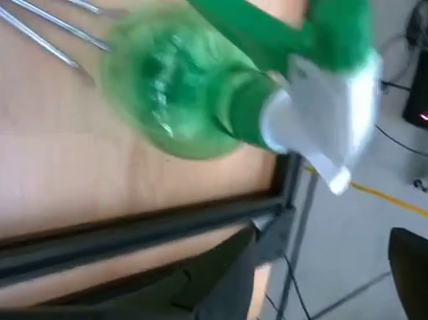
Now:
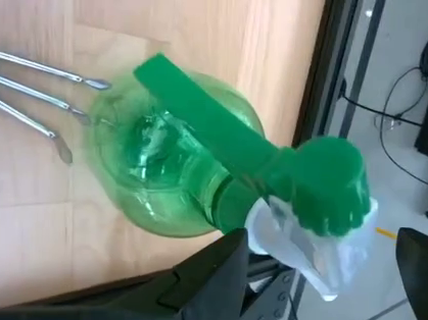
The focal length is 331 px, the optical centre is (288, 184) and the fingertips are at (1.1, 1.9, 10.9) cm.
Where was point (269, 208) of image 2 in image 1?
[287, 91]
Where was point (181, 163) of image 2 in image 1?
[195, 85]
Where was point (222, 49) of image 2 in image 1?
out of view
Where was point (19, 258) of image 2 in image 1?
[49, 185]
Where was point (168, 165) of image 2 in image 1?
[183, 87]
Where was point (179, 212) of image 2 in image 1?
[197, 131]
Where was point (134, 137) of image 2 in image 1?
[149, 64]
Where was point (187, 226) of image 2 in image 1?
[205, 146]
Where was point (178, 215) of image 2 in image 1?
[196, 134]
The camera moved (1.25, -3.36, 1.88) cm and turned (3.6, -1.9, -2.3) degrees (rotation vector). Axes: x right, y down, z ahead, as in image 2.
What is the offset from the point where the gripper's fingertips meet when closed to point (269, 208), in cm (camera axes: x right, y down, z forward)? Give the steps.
In image 1: (287, 91)
Lens distortion: small
Without the rotation = (287, 91) rotated by (-3.6, 1.9, 2.3) degrees = (301, 113)
Parallax in y = 113 - 208 = -95 px
Pixels from centre = 113 - 184 = -71 px
Depth = (focal length * move down - pixels from centre * move ahead) / parallax = (331 * (-3.36) - (-71) * 1.88) / (-95) = (-1112.16 - (-133.48)) / (-95) = -978.68 / (-95) = 10.3 cm
Right of the camera = (x - centre x) * depth / focal length = (269 - 288) * 10.3 / 331 = -0.6 cm
Down from the camera = (y - centre y) * depth / focal length = (208 - 184) * 10.3 / 331 = 0.7 cm
From the fingertips = (right, down, depth) - fingertips = (-0.6, 0.7, 10.3) - (1.1, 1.9, 10.9) = (-1.7, -1.2, -0.6) cm
Between the fingers? maybe
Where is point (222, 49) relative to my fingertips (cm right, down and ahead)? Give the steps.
In image 1: out of view, so can't triangulate
Depth ≈ 21.2 cm
Right of the camera = (x - centre x) * depth / focal length = (222 - 288) * 21.2 / 331 = -4.2 cm
Down from the camera = (y - centre y) * depth / focal length = (49 - 184) * 21.2 / 331 = -8.6 cm
From the fingertips = (right, down, depth) - fingertips = (-4.2, -8.6, 21.2) - (1.1, 1.9, 10.9) = (-5.3, -10.5, 10.3) cm
Between the fingers? no
